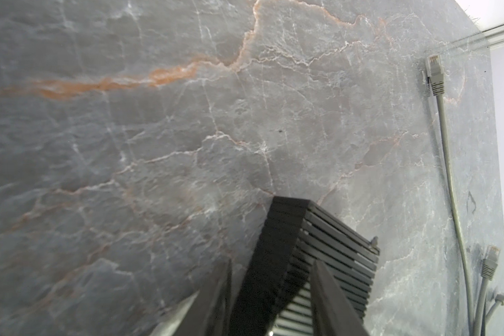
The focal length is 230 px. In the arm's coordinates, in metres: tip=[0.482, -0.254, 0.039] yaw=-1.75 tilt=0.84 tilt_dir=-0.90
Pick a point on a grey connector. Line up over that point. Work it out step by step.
Grey connector: at (489, 265)
Spot straight below the gripper: (264, 278)
Error right in the image ~ 0.407 m
Error up in the image ~ -0.080 m (as if seen from straight overhead; perspective puts the point's pixel above the landing spot)
Image right, in the arm's axes = (cos(yaw), sin(yaw)) = (cos(-1.75), sin(-1.75)) = (-0.178, -0.984)
Image up, in the arm's axes = (-sin(yaw), cos(yaw)) = (0.984, -0.178)
Move = error right * image right + error up * image up = 0.407 * (-0.178, -0.984) + (-0.080) * (0.984, -0.178) = (-0.151, -0.386) m
New position = tip + move = (0.482, -0.254) + (-0.151, -0.386) = (0.331, -0.640) m
Distance to move = sqrt((-0.151)**2 + (-0.386)**2) = 0.414 m
Already lined up (within 0.02 m)? 0.414 >= 0.02, so no
